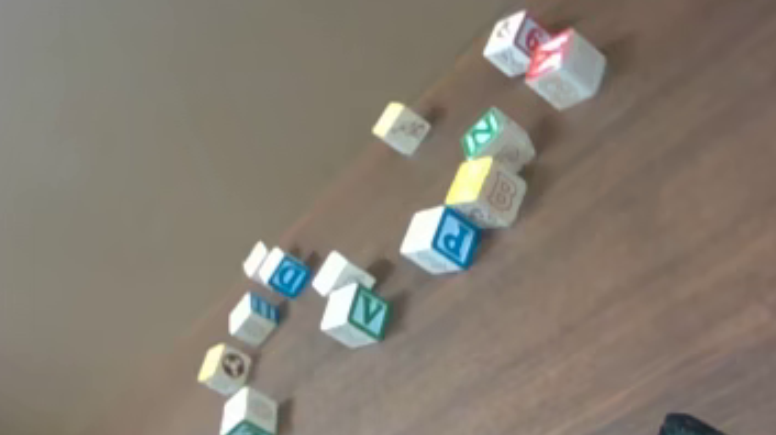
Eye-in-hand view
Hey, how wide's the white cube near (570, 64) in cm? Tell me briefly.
3.9 cm, roughly.
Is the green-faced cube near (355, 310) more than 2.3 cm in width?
Yes
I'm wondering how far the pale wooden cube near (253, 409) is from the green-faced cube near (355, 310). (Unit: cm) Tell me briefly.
Straight line: 11.7 cm.
